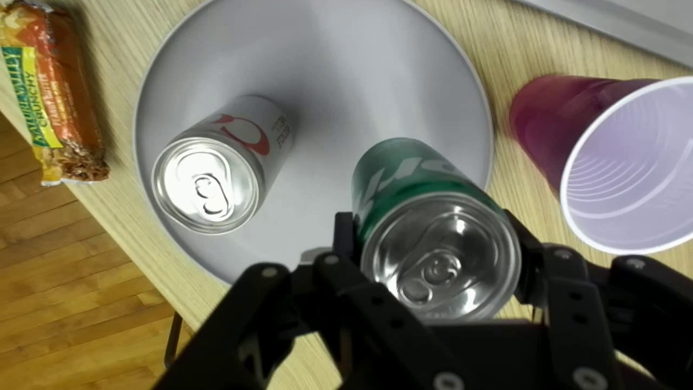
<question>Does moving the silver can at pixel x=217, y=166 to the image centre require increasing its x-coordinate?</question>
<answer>yes</answer>
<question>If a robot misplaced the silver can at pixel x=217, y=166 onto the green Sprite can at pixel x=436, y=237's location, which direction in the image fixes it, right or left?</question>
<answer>left</answer>
